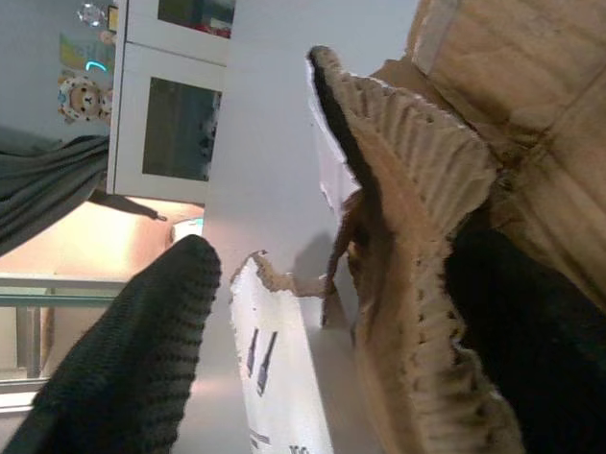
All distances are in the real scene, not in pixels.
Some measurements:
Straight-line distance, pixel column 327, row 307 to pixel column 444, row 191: 6.3 cm.
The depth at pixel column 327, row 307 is 12.5 cm.
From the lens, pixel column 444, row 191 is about 7.5 cm away.
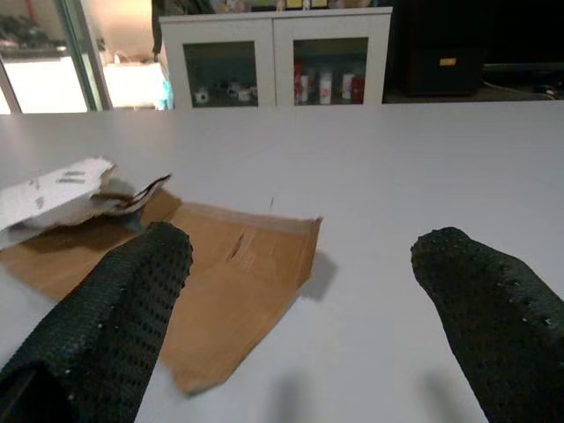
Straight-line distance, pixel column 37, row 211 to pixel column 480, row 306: 36.2 cm.
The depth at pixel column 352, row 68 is 107.8 cm.
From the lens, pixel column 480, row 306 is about 7.6 cm away.
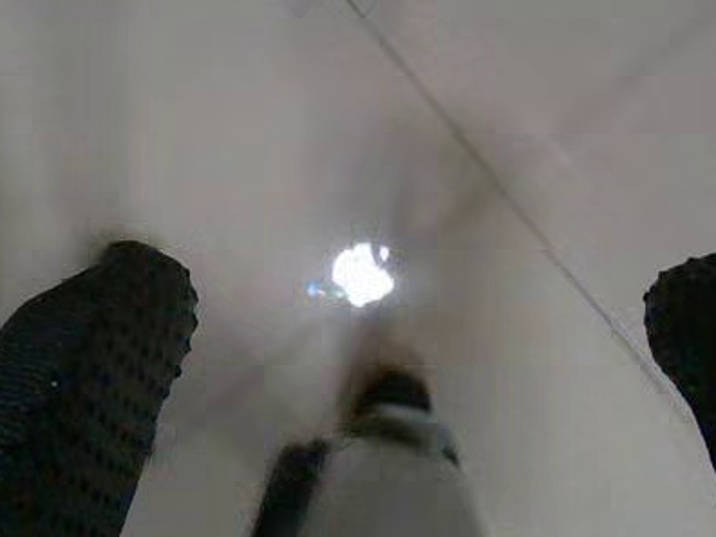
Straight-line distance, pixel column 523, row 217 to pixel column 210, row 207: 27.5 cm.
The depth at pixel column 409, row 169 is 63.2 cm.
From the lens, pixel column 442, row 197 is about 63.4 cm away.
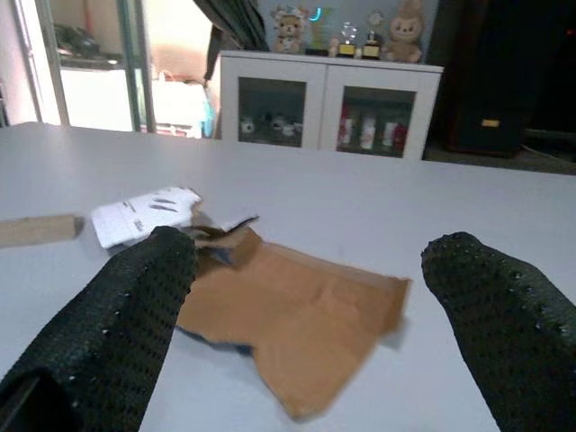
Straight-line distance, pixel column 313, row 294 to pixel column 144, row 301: 26.1 cm.
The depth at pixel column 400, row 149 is 117.9 cm.
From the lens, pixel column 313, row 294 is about 32.2 cm away.
